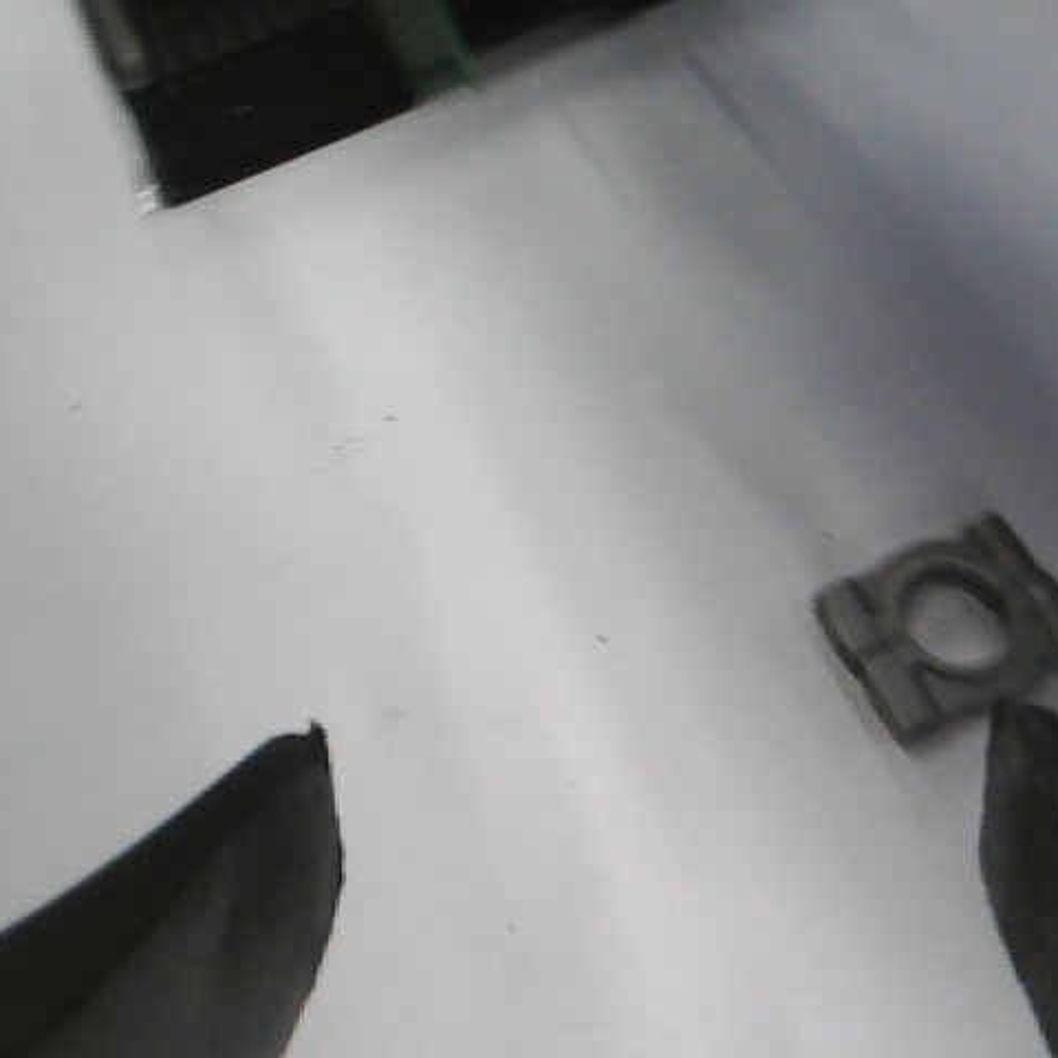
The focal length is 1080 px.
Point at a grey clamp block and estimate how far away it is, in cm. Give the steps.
Location: (918, 688)
Endpoints: (853, 676), (1051, 580)
Size in the image = √((1051 − 853)² + (676 − 580)²) = 220 px
Actual size ≈ 5.3 cm
Depth = focal length × actual size / size in the image = 1080 × 5.3 / 220 = 26.0 cm
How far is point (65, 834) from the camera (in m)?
0.260
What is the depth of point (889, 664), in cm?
25.3
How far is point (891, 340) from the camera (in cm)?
31.0
